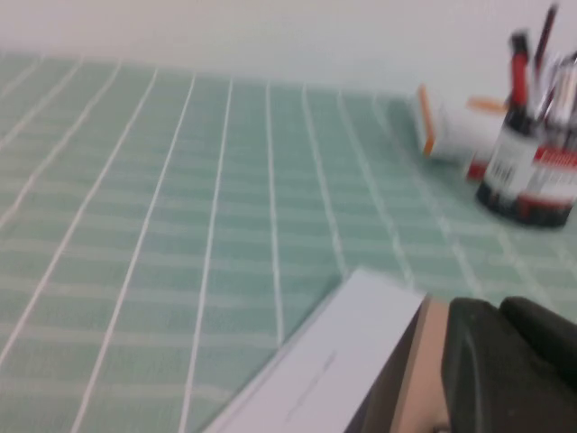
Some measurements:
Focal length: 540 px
Depth reading at the pen holder at x=533, y=176?
(A) 33.0 centimeters
(B) 46.8 centimeters
(B) 46.8 centimeters
Quick check: how far is the pen holder at x=533, y=176 from pixel x=509, y=163?
(A) 2.2 centimeters
(B) 6.0 centimeters
(C) 3.7 centimeters
(D) 9.9 centimeters
(A) 2.2 centimeters
How much distance separates the camera from pixel x=561, y=414?
(A) 6.9 centimeters
(B) 3.6 centimeters
(C) 13.1 centimeters
(D) 25.0 centimeters
(A) 6.9 centimeters
How far back from pixel x=121, y=315 is pixel x=167, y=213 along the optical axis?
(A) 6.7 centimeters
(B) 4.3 centimeters
(C) 2.7 centimeters
(D) 10.6 centimeters
(D) 10.6 centimeters
closer one? pixel x=489, y=59 / pixel x=509, y=163
(A) pixel x=509, y=163
(B) pixel x=489, y=59
(A) pixel x=509, y=163
